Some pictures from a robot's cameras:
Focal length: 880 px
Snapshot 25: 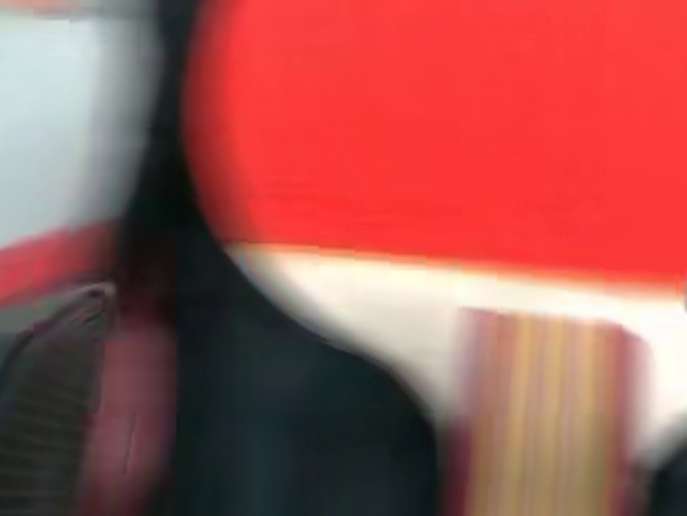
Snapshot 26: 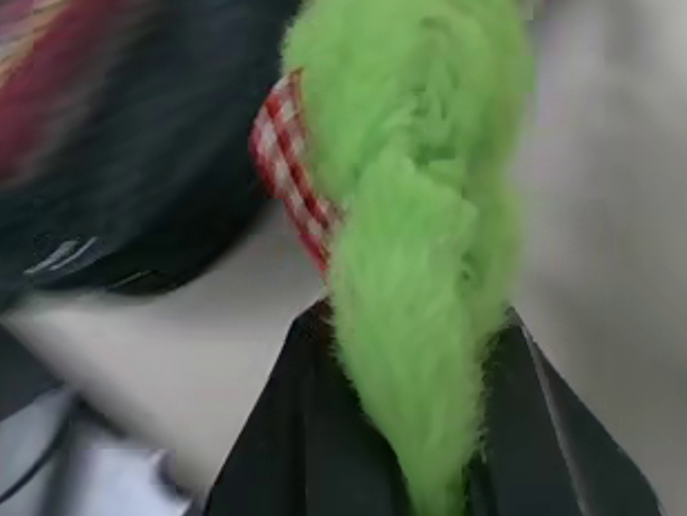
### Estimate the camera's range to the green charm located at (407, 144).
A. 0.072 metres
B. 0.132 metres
A

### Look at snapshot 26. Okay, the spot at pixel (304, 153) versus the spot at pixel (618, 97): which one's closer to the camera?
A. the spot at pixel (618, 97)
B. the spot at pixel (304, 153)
B

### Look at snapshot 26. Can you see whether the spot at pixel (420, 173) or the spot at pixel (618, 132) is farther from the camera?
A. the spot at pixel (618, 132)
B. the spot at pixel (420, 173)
A

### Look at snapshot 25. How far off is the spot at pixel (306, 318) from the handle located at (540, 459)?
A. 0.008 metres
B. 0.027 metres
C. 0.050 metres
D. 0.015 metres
C

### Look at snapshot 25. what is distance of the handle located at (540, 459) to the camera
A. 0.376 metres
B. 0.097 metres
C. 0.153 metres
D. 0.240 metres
C

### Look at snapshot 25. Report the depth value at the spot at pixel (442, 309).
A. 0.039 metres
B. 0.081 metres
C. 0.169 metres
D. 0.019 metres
C

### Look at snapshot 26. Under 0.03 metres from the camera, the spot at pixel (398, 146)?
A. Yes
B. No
B

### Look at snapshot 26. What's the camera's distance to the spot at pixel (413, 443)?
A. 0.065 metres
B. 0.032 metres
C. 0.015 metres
A

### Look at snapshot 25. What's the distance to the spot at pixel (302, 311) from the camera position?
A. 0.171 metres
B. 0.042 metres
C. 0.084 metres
A

